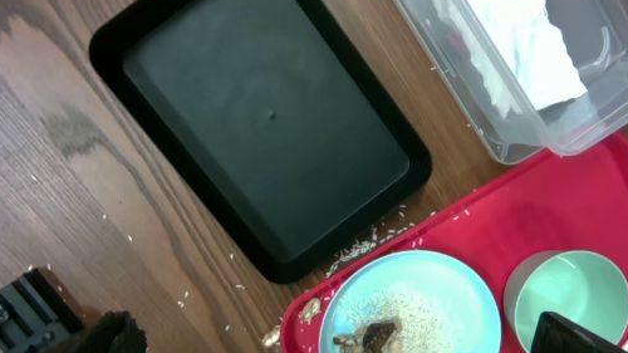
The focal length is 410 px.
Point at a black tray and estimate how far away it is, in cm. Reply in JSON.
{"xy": [230, 64], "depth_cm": 38.9}
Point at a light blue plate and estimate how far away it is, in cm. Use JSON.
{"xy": [433, 275], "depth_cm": 41.8}
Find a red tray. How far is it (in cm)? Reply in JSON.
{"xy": [570, 202], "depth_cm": 43.3}
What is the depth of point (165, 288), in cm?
40.3
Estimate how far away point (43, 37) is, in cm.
37.1
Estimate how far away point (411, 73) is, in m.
0.404
